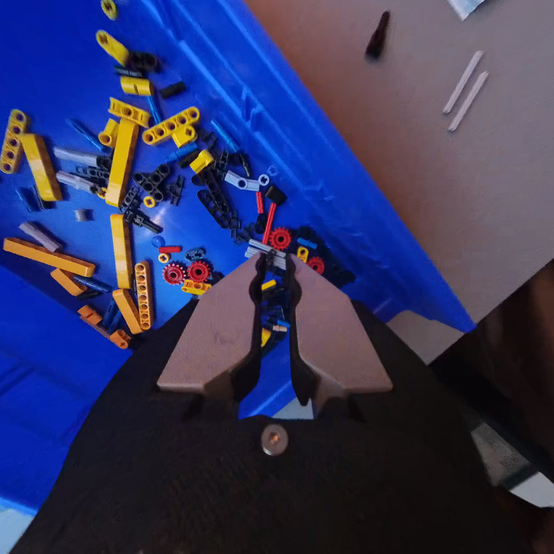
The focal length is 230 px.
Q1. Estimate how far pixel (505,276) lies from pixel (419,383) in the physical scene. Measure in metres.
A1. 0.237 m

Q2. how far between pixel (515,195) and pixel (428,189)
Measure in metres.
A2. 0.079 m

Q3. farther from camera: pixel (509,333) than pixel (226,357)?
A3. yep

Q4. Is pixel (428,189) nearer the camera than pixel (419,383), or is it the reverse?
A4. pixel (419,383)

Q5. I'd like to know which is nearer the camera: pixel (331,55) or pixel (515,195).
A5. pixel (331,55)

